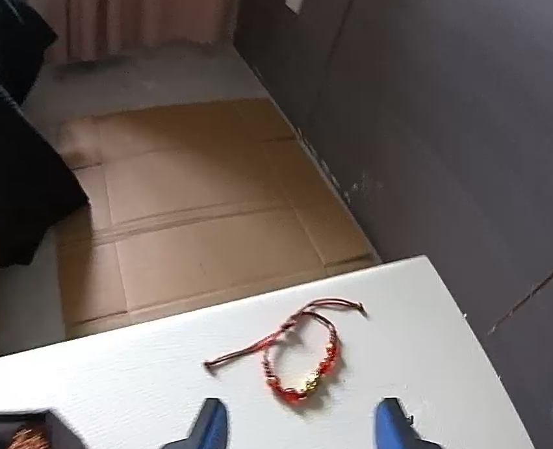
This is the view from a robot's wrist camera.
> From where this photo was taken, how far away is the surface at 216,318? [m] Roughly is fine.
Estimated at 0.24 metres.
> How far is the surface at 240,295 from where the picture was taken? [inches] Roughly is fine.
Looks like 30 inches.
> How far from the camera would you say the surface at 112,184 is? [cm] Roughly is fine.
Around 91 centimetres.
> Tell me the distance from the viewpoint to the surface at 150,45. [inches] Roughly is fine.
About 52 inches from the camera.
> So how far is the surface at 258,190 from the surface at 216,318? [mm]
Straight line: 755 millimetres.
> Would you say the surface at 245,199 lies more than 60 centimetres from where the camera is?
yes
